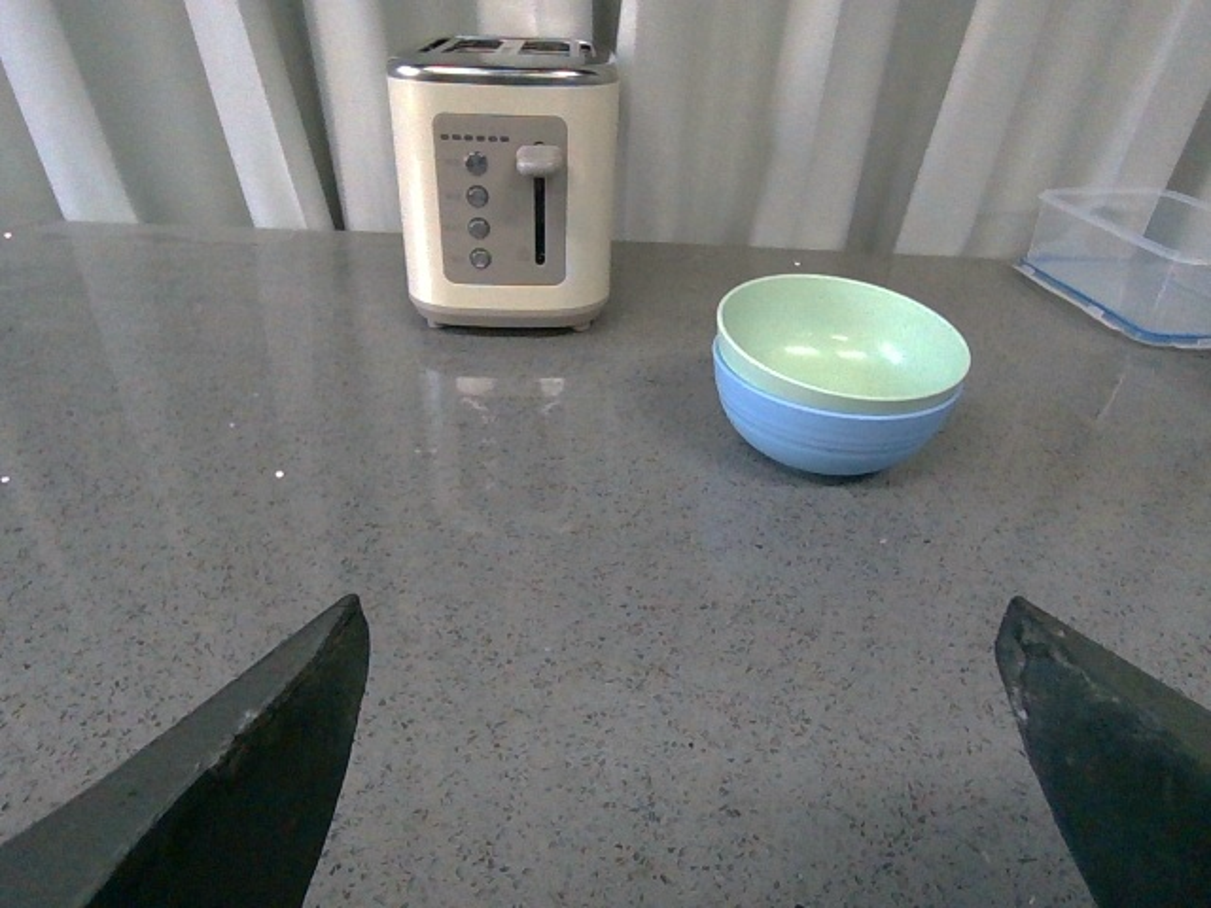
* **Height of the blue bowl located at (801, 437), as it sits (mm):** 53
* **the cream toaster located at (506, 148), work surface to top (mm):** 183
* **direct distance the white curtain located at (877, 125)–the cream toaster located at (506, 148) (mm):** 429
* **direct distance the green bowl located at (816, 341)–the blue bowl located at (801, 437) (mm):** 112
